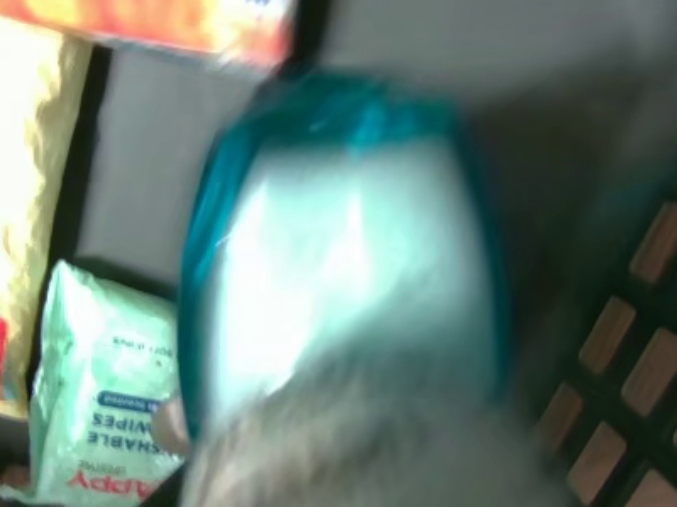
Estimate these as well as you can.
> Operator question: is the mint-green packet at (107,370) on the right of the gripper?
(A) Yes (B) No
(B) No
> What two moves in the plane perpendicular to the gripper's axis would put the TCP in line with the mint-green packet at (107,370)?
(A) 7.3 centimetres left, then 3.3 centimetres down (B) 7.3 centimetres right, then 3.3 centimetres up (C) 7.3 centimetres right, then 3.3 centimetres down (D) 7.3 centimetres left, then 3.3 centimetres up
(A) 7.3 centimetres left, then 3.3 centimetres down
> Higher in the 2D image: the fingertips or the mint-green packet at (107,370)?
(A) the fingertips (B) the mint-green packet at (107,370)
(B) the mint-green packet at (107,370)
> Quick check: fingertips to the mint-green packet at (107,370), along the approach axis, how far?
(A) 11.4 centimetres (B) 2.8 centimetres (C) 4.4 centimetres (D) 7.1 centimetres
(D) 7.1 centimetres
